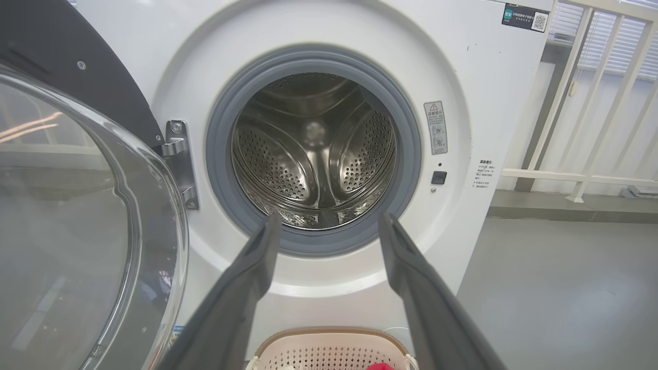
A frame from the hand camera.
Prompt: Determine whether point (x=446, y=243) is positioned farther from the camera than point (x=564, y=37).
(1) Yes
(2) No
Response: (2) No

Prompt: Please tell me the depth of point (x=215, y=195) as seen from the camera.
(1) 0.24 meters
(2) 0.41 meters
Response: (2) 0.41 meters

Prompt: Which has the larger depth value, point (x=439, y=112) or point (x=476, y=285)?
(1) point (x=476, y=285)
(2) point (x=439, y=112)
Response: (1) point (x=476, y=285)

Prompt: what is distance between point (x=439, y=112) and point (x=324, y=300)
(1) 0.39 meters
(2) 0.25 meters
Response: (1) 0.39 meters

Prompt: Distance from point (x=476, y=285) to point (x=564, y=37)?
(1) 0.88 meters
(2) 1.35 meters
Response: (2) 1.35 meters

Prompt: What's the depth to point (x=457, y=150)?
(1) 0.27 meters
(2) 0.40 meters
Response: (2) 0.40 meters

